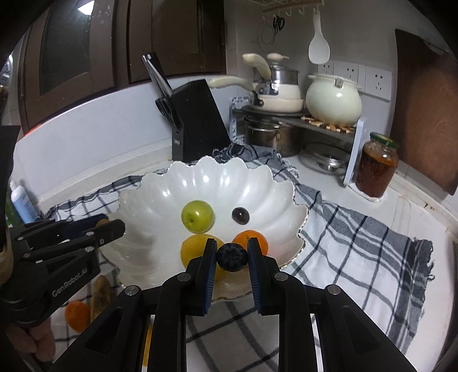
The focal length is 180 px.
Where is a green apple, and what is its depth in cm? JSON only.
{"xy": [197, 216], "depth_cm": 24.6}
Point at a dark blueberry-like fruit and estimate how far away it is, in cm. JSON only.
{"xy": [231, 255], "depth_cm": 10.9}
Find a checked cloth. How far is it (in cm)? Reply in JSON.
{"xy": [355, 252], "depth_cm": 21.9}
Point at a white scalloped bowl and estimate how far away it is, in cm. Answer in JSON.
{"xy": [146, 253], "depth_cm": 22.9}
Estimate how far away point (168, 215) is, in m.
0.30
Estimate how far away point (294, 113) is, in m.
0.44
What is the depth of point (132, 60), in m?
0.35
